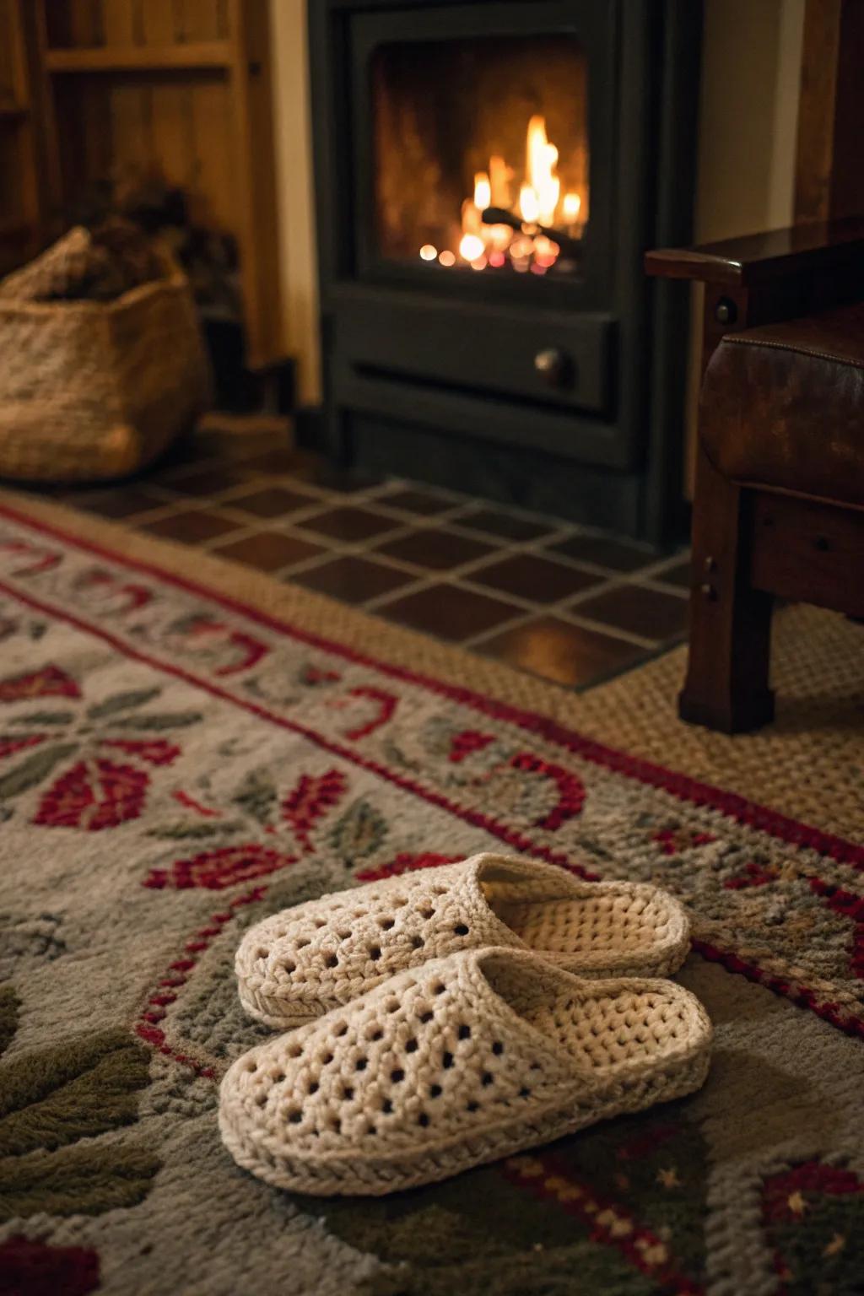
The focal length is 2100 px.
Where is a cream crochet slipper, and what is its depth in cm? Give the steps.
Location: (456, 1073)
Opposite edges: (219, 1128), (704, 1015)
Apparent size = sqrt((704 - 219)**2 + (1128 - 1015)**2) = 498 px
Real size ~ 28.8 cm
Distance = focal length * real size / apparent size = 2100 * 28.8 / 498 = 121.4 cm
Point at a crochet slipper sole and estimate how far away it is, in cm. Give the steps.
Location: (456, 1148)
Opposite edges: (239, 1164), (701, 1082)
Apparent size = sqrt((701 - 239)**2 + (1164 - 1082)**2) = 469 px
Real size ~ 26.9 cm
Distance = focal length * real size / apparent size = 2100 * 26.9 / 469 = 120.4 cm
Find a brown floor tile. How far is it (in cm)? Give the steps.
Location: (561, 650)
Opposite edges: (473, 645), (644, 656)
Apparent size = sqrt((644 - 473)**2 + (656 - 645)**2) = 171 px
Real size ~ 14.9 cm
Distance = focal length * real size / apparent size = 2100 * 14.9 / 171 = 183.0 cm
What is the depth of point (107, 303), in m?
2.328
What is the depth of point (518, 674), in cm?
177.2
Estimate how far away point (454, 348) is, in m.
2.162
